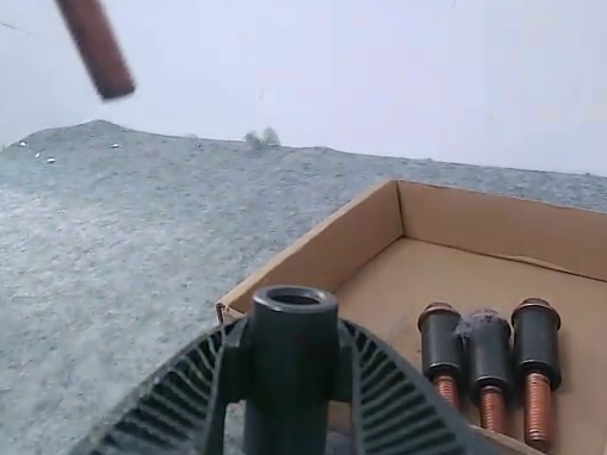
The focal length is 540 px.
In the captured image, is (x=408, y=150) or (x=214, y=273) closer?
(x=214, y=273)

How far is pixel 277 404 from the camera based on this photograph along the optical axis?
0.111 m

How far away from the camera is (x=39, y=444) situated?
0.734 ft

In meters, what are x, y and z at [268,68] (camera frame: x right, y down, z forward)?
(-0.031, -0.145, 0.490)

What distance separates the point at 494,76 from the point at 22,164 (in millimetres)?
470

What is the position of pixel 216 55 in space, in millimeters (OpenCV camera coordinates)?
(-83, -164, 513)

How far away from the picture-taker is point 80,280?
1.111ft

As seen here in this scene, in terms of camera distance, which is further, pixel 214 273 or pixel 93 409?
pixel 214 273

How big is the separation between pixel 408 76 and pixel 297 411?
0.360 meters

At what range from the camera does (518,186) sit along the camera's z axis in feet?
1.250

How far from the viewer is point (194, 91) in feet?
1.802

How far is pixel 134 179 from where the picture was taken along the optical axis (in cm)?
48.9

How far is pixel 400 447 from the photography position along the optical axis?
0.081 metres

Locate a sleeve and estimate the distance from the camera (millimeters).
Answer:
[290,374], 109 millimeters

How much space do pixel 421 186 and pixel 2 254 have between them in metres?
0.291

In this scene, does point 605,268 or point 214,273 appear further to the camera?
point 214,273

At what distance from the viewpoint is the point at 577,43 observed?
1.151 feet

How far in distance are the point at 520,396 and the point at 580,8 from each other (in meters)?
0.263
